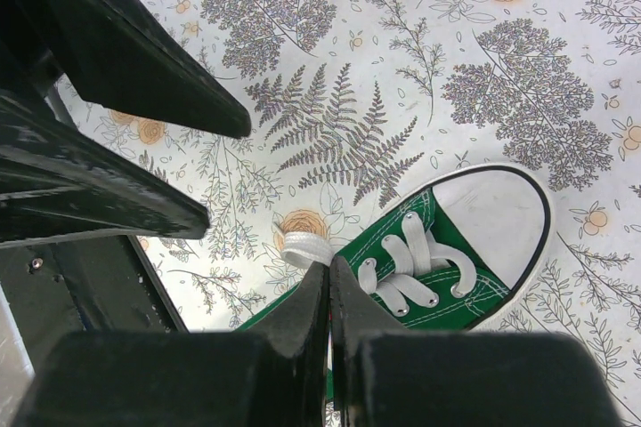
Q1. Could you estimate how far the small green canvas sneaker near (445, 258) is from the camera?
a) 20.6 cm
b) 7.7 cm
c) 12.6 cm
A1. a

Q2. Tell me the sideways offset of the small green canvas sneaker near (445, 258) relative to the end effector.
a) right 6.1 cm
b) left 6.1 cm
A2. a

